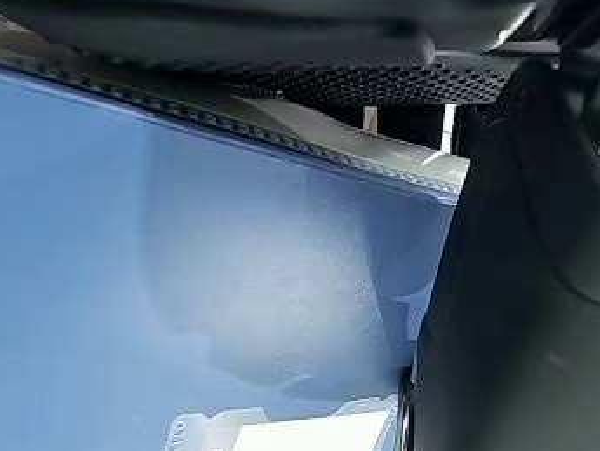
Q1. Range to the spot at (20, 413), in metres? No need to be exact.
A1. The spot at (20, 413) sits about 0.12 metres away.

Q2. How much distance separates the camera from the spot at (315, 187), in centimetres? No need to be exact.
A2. It's about 10 centimetres away.

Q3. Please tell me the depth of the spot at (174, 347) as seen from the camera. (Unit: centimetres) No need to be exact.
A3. Roughly 11 centimetres.

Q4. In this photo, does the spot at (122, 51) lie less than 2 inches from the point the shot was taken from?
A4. nope

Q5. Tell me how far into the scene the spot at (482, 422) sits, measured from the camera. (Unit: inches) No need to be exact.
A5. Estimated at 3 inches.

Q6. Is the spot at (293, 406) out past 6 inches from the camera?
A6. nope

